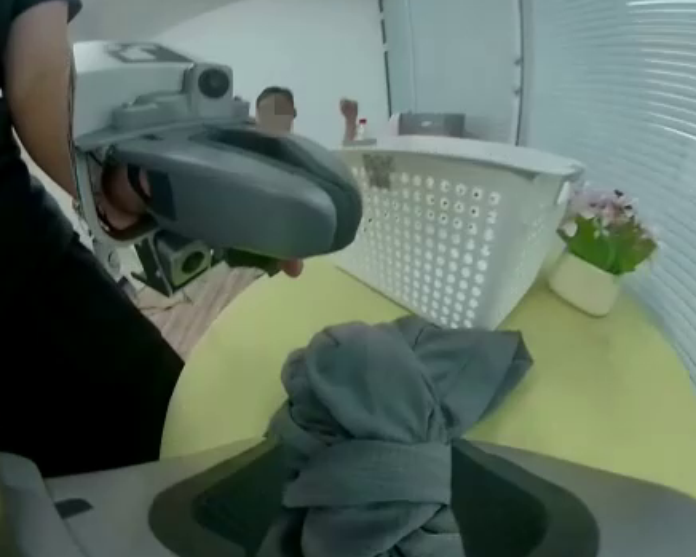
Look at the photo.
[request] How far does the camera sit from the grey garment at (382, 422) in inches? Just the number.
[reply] 5.8
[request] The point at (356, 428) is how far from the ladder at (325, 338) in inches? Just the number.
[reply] not found
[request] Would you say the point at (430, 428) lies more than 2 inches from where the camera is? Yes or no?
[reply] yes
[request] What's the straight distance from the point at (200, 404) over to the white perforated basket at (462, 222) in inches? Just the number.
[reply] 13.1
